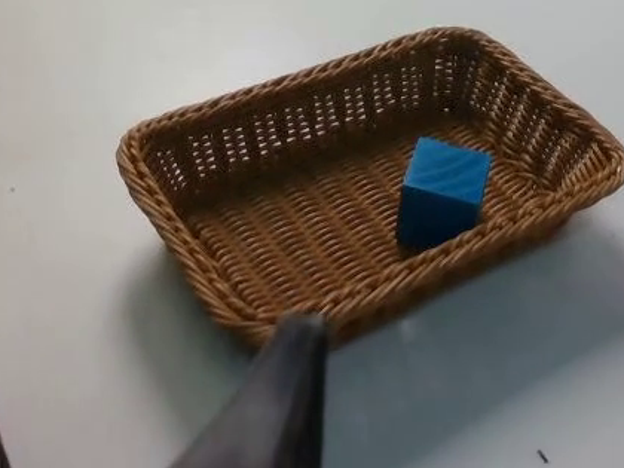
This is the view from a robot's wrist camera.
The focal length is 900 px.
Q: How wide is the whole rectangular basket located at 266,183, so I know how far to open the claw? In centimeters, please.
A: 17.9 centimeters
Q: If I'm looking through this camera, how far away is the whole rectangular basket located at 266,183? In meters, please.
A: 0.629 meters
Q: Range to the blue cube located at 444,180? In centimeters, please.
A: 56.3 centimeters
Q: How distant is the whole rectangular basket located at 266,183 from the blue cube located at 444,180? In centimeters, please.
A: 13.5 centimeters
